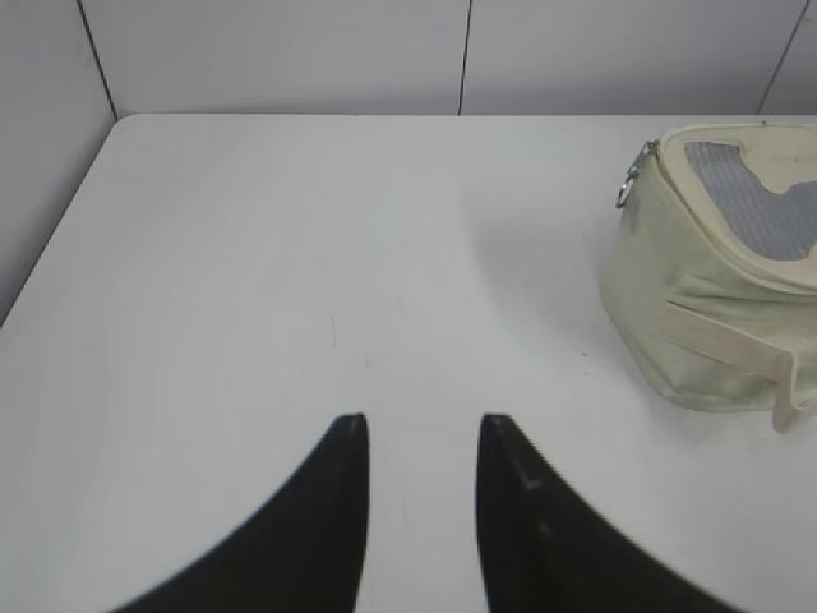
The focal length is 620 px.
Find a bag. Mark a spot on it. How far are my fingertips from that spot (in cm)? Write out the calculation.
Where the fingertips would meet: at (424, 458), depth ~ 12.0 cm
Bag: at (709, 282), depth ~ 31.3 cm
Forward = object depth - fingertip depth = 31.3 - 12.0 = 19.3 cm
Right of the fingertips ~ 14.5 cm
Down from the fingertips ~ -3.5 cm
Total distance = sqrt(forward**2 + right**2 + down**2) = sqrt(19.3**2 + 14.5**2 + (-3.5)**2) = 24.4 cm
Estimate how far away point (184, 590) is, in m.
0.065
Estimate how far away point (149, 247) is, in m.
0.472
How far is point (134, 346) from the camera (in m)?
0.404
